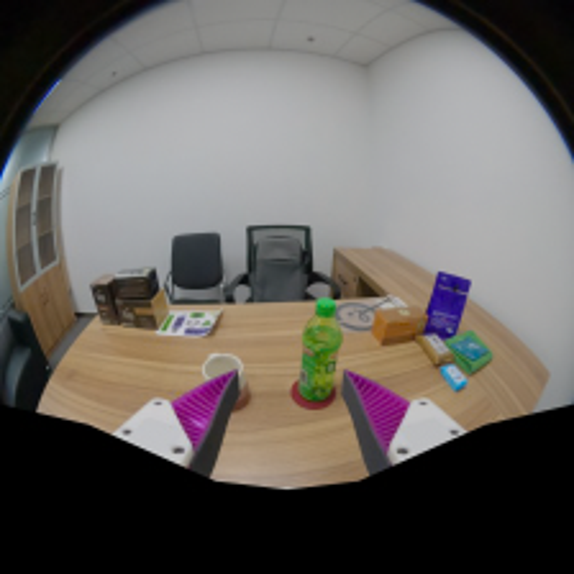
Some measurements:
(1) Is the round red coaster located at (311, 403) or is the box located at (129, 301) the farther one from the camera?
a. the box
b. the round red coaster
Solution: a
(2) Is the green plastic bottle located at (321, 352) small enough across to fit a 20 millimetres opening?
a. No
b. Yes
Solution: a
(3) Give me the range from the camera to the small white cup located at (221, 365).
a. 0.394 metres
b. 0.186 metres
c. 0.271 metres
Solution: a
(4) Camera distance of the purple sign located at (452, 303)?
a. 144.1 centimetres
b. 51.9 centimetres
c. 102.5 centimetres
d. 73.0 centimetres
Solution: b
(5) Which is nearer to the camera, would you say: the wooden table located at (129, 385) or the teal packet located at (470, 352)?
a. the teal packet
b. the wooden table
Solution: b
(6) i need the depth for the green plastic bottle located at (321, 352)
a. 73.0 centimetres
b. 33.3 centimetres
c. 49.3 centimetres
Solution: b
